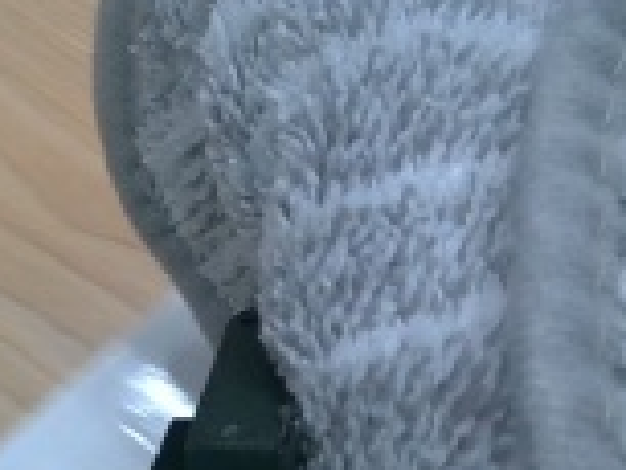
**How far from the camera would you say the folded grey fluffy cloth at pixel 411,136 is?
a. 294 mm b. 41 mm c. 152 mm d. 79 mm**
d

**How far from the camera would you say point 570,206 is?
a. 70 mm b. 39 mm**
a

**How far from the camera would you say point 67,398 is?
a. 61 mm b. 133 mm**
b

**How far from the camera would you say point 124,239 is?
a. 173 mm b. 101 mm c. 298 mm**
a

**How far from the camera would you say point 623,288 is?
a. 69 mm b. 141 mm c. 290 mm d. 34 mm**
a

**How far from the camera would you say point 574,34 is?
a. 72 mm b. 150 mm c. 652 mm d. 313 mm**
a

